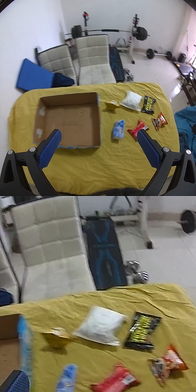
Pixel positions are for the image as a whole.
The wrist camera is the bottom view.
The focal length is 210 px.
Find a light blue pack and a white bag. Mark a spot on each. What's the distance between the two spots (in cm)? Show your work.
Light blue pack: pixel (66, 383), depth: about 46.8 cm
White bag: pixel (101, 327), depth: about 56.9 cm
Gap across the image: about 15.0 cm
Depth gap = 56.9 - 46.8 = 10.1 cm
Total distance = sqrt(gap across the image^2 + depth gap^2) = sqrt(15.0^2 + 10.1^2) = 18.1 cm
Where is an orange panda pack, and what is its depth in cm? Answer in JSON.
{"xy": [167, 363], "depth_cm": 50.3}
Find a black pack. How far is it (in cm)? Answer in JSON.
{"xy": [142, 330], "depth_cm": 59.9}
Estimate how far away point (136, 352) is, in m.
0.57
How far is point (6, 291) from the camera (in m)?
1.11
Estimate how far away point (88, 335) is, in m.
0.57
